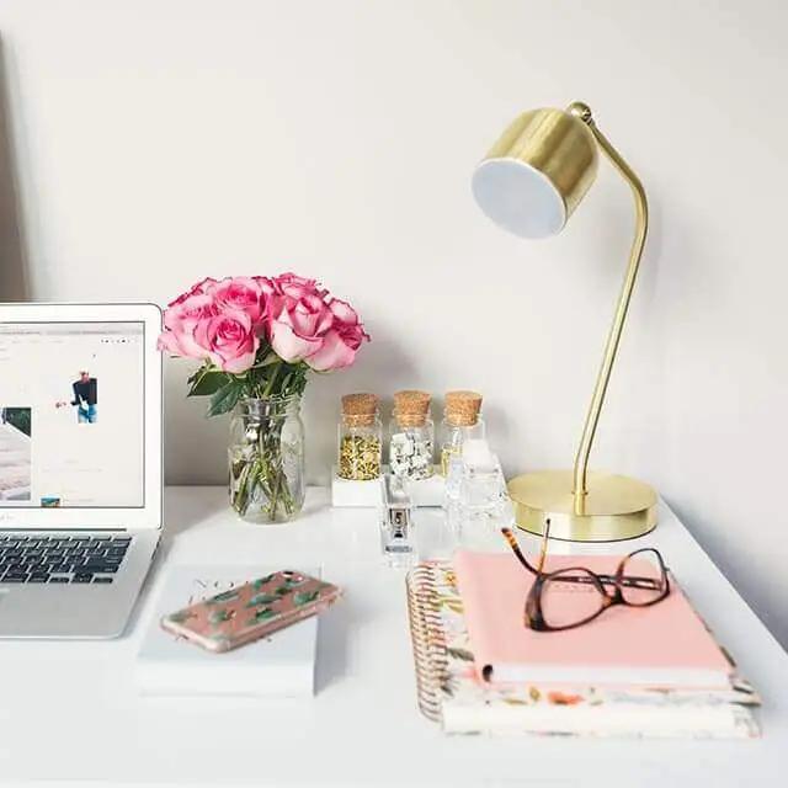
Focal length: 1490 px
Query: Do you know how wide the white book cover located at <233, 666> is? Use centimetres. Tell me briefly.
Result: About 12.7 centimetres, judging by the image.
Query: Which of the white book cover located at <233, 666> and the gold desk lamp is the camera farther from? Tell me briefly.
Result: That would be the gold desk lamp.
Query: What gripper opening do I need for the eyeglasses? Use centimetres. Tell me briefly.
Result: Maybe 11.4 centimetres.
Query: I'm curious how long the pink notebook cover located at <590, 644> is. Use centimetres. Tell me briefly.
Result: Probably 20.6 centimetres.
Query: Can u tell how long the gold desk lamp is
Use centimetres. Tell me briefly.
Result: It's 38.6 centimetres long.
Query: Is the eyeglasses nearer to the camera than the bouquet of pink roses, or the other way round? Tell me briefly.
Result: The closer one is the eyeglasses.
